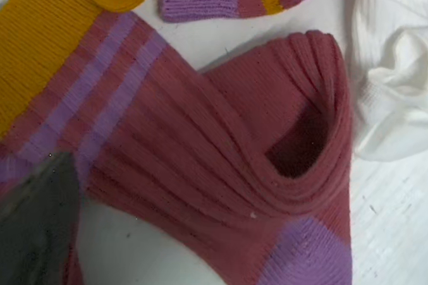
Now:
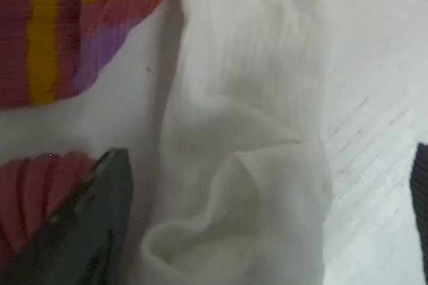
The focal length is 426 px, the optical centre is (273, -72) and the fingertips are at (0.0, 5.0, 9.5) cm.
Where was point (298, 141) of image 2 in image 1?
out of view
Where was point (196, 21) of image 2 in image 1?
out of view
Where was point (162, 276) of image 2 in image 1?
[381, 102]
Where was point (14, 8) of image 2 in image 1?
out of view
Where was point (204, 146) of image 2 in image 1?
[385, 30]
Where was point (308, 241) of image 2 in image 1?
out of view
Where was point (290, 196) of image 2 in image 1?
out of view
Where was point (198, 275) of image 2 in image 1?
[399, 102]
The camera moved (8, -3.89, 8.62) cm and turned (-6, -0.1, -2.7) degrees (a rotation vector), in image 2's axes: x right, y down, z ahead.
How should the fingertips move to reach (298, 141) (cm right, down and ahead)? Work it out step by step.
Same point in image 1: out of view, so can't triangulate
Estimated depth: about 14.7 cm
Right of the camera: about 0.9 cm
Down from the camera: about 6.9 cm
Offset = (right, down, depth) - fingertips = (0.9, 6.9, 14.7) - (0.0, 5.0, 9.5) = (0.9, 1.9, 5.2) cm
Would the fingertips close on that exact spot? no
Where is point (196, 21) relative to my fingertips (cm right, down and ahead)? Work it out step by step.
Same point in image 1: out of view, so can't triangulate
Estimated depth: about 14.4 cm
Right of the camera: about -2.6 cm
Down from the camera: about 2.9 cm
Offset = (right, down, depth) - fingertips = (-2.6, 2.9, 14.4) - (0.0, 5.0, 9.5) = (-2.6, -2.1, 4.9) cm
Would the fingertips close on that exact spot? no
